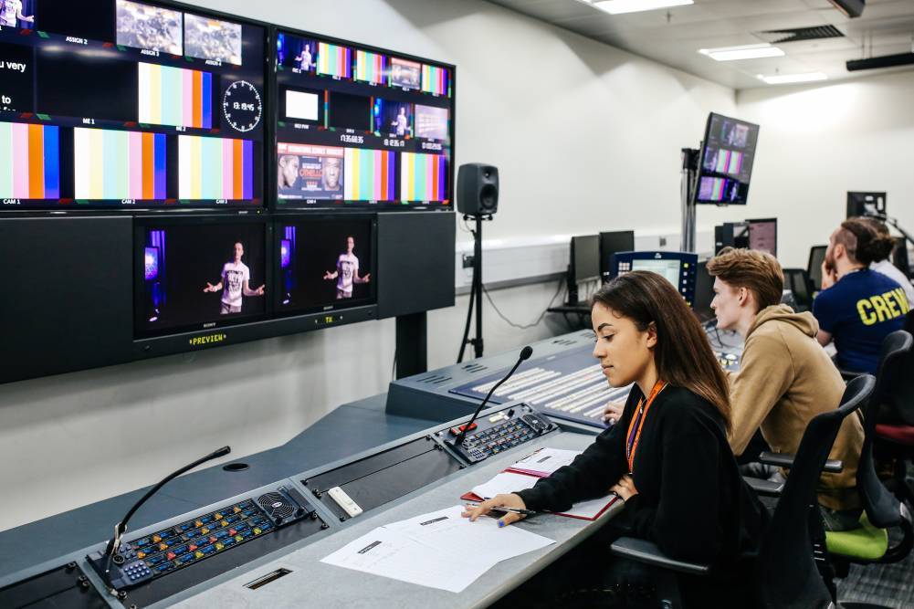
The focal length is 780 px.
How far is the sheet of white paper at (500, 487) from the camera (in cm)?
177.8
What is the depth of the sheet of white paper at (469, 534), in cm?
152.5
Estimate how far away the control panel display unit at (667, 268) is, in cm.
343.4
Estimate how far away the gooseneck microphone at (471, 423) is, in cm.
205.5
